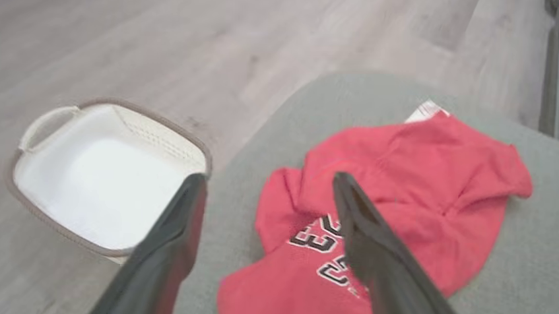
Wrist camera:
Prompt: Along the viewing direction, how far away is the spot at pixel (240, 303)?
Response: approximately 19.3 centimetres

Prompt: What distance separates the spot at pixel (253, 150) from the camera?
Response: approximately 32.5 centimetres

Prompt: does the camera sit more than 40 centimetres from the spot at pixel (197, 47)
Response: yep

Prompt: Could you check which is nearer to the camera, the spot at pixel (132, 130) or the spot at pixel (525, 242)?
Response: the spot at pixel (525, 242)

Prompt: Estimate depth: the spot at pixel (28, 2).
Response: approximately 102.4 centimetres

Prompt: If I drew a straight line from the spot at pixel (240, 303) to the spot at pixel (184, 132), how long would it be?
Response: approximately 43.1 centimetres

